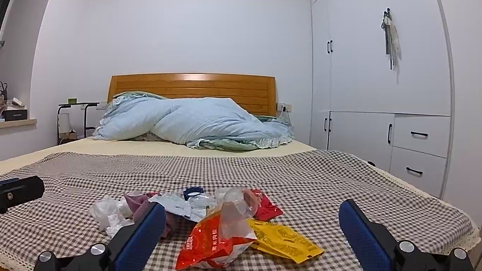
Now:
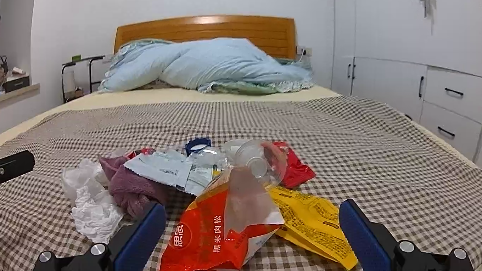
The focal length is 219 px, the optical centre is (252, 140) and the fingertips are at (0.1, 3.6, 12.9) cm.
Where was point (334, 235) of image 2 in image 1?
[290, 246]
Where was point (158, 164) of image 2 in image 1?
[169, 202]
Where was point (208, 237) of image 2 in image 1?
[208, 243]
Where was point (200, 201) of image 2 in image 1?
[203, 222]
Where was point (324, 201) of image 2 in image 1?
[287, 228]
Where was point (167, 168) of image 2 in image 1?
[176, 205]
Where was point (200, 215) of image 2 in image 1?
[203, 230]
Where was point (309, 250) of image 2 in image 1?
[274, 254]
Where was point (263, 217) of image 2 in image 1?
[243, 235]
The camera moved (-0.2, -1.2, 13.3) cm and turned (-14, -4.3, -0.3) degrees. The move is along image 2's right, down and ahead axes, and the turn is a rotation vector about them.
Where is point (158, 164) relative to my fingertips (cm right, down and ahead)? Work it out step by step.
In image 1: (169, 202)
Lens distortion: too large to triangulate
Depth: about 25.5 cm
Right of the camera: about -11.8 cm
Down from the camera: about 3.0 cm
From the fingertips = (right, down, depth) - fingertips = (-11.8, 3.0, 25.5) - (0.1, 3.6, 12.9) = (-11.9, -0.6, 12.6) cm
If I closed now, would that point be between the fingertips? no
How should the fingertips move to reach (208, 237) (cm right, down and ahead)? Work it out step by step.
In image 1: (208, 243)
Lens distortion: too large to triangulate
Depth: about 16.6 cm
Right of the camera: about -3.7 cm
Down from the camera: about 8.1 cm
From the fingertips = (right, down, depth) - fingertips = (-3.7, 8.1, 16.6) - (0.1, 3.6, 12.9) = (-3.8, 4.5, 3.7) cm
If I closed now, would that point be between the fingertips? no
